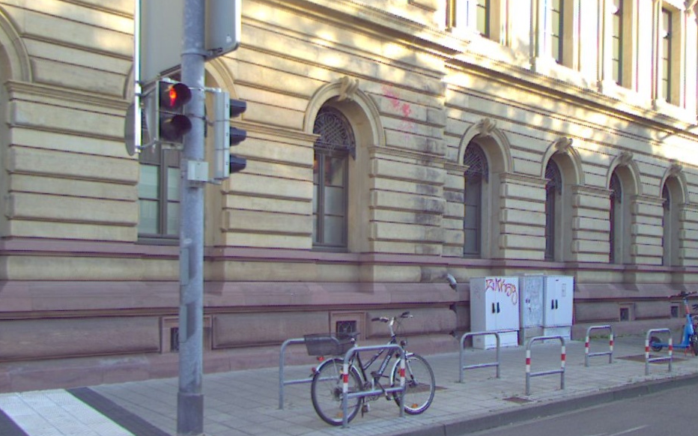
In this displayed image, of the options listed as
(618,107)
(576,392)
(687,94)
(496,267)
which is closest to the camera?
(576,392)

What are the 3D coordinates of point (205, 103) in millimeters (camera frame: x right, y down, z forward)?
(-1372, -1045, 7108)

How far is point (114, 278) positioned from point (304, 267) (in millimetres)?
3228

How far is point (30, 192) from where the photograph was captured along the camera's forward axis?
8.90 metres

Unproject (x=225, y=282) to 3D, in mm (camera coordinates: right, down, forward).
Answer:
(-1821, 918, 10750)

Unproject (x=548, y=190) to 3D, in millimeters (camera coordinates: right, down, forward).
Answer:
(4511, -577, 17303)

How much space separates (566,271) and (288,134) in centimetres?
801

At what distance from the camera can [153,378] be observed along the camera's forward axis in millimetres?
9436

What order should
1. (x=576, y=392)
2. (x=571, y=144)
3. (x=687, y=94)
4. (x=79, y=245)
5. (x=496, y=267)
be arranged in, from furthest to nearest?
1. (x=687, y=94)
2. (x=571, y=144)
3. (x=496, y=267)
4. (x=576, y=392)
5. (x=79, y=245)

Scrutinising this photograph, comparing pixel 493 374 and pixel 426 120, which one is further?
pixel 426 120

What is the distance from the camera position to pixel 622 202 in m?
20.8

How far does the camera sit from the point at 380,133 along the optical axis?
520 inches

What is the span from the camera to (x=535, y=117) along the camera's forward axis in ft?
56.3

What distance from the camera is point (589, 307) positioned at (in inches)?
716

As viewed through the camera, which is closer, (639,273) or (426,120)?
(426,120)

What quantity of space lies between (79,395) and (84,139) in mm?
3156

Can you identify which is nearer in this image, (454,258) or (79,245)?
(79,245)

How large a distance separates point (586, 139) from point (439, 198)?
6.24m

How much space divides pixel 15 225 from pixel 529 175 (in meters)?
11.5

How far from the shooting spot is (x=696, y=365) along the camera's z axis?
41.9 ft

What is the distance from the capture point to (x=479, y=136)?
1635 cm

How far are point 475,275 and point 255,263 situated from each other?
5.51m

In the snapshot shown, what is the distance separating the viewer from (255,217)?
36.7 ft
